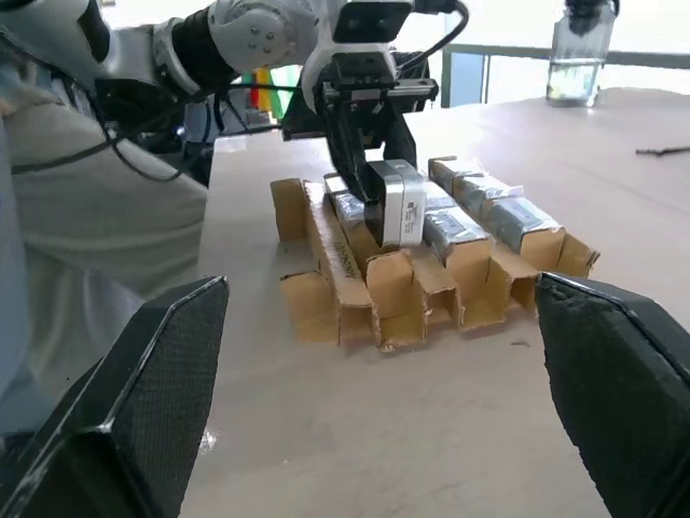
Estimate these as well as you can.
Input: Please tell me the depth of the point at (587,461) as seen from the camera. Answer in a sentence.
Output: Its depth is about 8 cm.
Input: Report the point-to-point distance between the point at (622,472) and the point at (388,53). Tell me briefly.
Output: roughly 27 cm
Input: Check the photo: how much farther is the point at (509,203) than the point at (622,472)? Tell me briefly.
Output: Approximately 20 cm.
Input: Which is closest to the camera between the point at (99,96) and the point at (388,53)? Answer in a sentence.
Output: The point at (388,53) is the nearer one.
